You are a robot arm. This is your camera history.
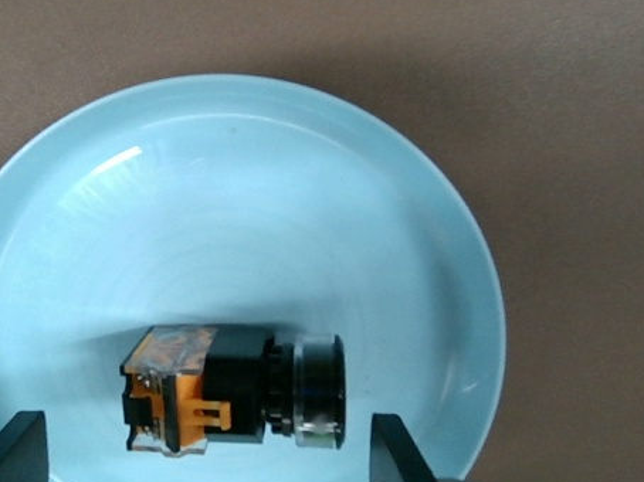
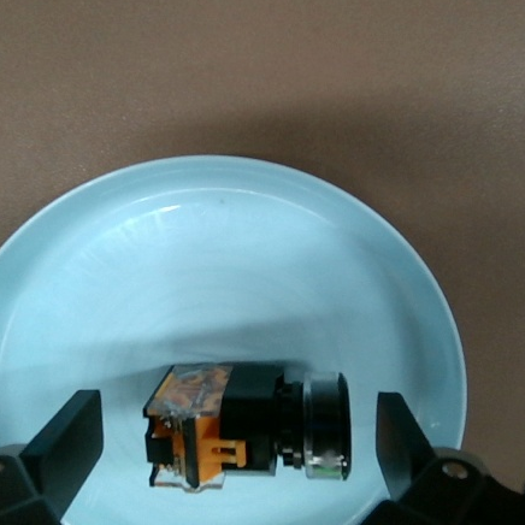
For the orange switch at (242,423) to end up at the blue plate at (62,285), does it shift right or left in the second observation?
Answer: left
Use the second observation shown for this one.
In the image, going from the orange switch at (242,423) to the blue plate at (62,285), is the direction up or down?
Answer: up
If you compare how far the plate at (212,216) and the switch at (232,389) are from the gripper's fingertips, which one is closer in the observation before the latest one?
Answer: switch
